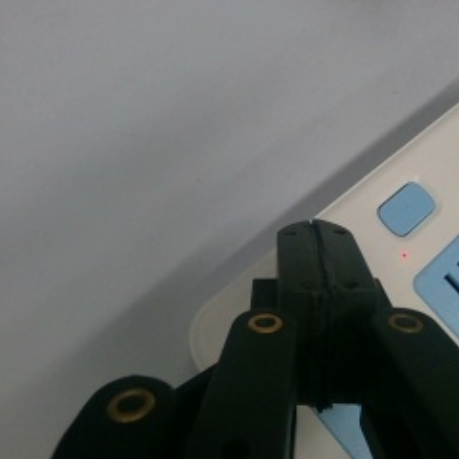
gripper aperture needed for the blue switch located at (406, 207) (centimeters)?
Roughly 1.1 cm
